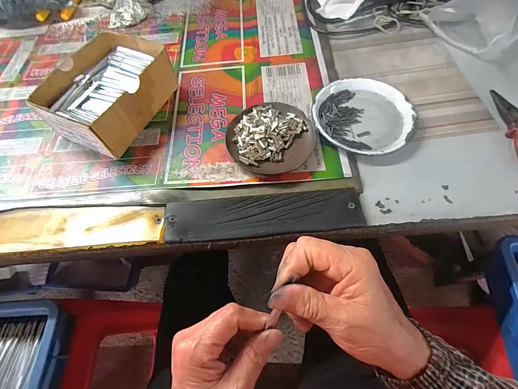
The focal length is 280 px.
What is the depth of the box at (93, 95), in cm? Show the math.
Edge pixels: (148, 40), (65, 139)
Actual span ≈ 18.6 cm
Span in the image = √((148 - 65)² + (139 - 40)²) = 129 px
Depth = focal length × actual span / span in the image = 280 × 18.6 / 129 = 40.4 cm
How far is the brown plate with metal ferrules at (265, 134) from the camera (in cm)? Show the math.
Edge pixels: (225, 138), (316, 138)
Actual span ≈ 12.0 cm
Span in the image = 316 - 225 = 91 px
Depth = focal length × actual span / span in the image = 280 × 12.0 / 91 = 36.9 cm
